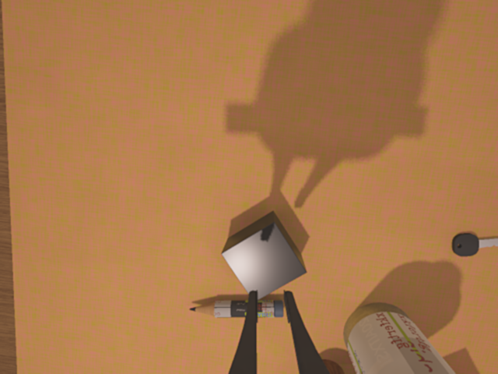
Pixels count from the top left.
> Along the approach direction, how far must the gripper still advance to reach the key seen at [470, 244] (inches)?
2.8
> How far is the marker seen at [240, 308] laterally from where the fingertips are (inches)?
0.9 to the left
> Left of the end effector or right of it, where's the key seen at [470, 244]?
right
